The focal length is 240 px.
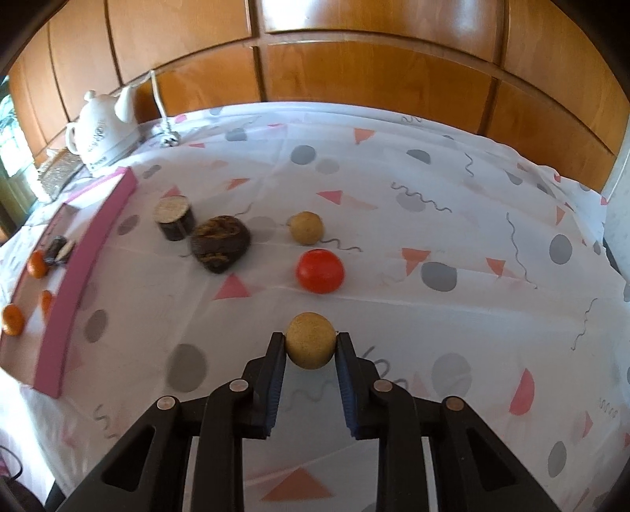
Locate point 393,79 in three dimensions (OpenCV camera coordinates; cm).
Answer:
(13.0, -30.1, 26.7)

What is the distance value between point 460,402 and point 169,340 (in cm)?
16.3

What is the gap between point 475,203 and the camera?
198mm

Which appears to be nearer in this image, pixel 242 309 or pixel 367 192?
pixel 242 309

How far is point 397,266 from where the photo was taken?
0.559ft

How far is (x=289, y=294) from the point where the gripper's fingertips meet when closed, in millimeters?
41

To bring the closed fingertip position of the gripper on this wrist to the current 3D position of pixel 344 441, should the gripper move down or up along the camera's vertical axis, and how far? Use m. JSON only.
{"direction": "down", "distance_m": 0.051}

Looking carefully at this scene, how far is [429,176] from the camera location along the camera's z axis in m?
0.23

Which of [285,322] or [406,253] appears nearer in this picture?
[285,322]

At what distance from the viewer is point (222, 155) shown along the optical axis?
26.9 cm

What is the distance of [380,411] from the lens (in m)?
0.07

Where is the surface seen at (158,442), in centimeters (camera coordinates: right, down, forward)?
(-4.2, 4.6, 4.5)

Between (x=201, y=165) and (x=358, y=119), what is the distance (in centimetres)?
23.3

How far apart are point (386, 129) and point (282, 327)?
30.9 cm

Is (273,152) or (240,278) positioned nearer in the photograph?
(240,278)

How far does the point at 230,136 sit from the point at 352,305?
10.50 inches

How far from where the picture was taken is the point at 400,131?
28.8 cm

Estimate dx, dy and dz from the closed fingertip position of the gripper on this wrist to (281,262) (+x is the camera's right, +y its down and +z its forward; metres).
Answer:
(-0.022, -0.046, 0.047)

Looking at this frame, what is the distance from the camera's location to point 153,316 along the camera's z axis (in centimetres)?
14.8

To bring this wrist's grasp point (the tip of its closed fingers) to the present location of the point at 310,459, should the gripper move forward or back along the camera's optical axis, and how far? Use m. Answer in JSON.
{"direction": "back", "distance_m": 0.031}

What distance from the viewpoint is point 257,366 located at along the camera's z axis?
8.9cm

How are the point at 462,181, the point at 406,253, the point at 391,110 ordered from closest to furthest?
the point at 406,253 < the point at 462,181 < the point at 391,110

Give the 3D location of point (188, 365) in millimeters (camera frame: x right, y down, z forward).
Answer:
(-75, 56, 129)

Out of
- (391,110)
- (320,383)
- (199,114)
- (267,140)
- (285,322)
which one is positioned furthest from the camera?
(199,114)

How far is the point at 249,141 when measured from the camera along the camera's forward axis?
0.876 feet

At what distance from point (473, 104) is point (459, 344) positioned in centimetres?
37.8

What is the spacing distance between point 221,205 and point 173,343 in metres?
0.14
